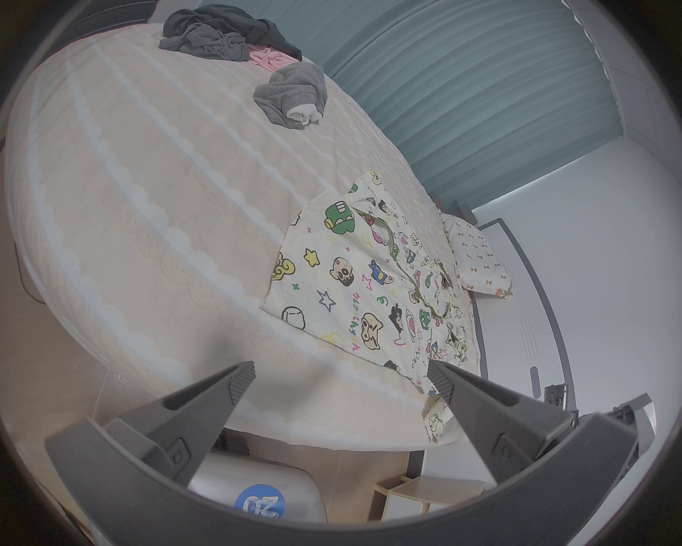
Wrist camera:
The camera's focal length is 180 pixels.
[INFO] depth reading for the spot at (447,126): 107 centimetres.
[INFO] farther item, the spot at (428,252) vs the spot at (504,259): The spot at (504,259).
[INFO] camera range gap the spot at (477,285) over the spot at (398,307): 56 centimetres.
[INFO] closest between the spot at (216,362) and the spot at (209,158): The spot at (216,362).
